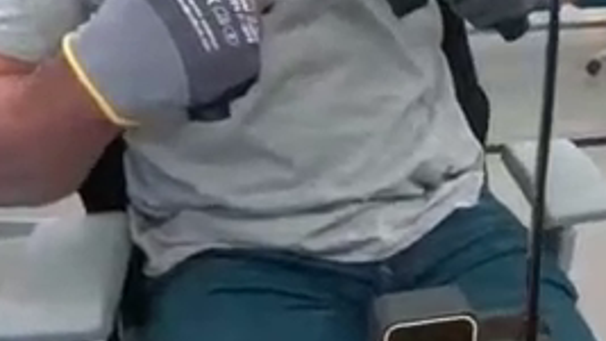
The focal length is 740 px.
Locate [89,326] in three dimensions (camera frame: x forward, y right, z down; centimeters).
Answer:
(60.8, -16.2, 12.3)

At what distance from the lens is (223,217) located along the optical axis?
27.86 inches

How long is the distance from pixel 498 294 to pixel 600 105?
211.7 cm

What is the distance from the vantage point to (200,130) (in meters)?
0.685

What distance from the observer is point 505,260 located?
694 mm

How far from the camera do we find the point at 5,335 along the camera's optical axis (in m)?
0.605

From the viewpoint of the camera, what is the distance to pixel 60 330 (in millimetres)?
606

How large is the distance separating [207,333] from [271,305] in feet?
0.186

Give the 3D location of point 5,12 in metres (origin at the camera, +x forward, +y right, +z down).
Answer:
(0.608, -0.212, -0.114)

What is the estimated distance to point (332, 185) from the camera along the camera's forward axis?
0.677 metres

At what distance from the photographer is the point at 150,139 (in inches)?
28.28

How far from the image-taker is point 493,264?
0.690 m

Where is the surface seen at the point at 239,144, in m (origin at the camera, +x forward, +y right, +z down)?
(0.678, -0.052, -0.022)

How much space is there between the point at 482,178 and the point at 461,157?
0.172ft

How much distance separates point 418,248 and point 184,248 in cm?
21.9

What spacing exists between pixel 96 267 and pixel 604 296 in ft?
4.153

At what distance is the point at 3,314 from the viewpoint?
24.62 inches

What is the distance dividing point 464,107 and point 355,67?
17.9 centimetres
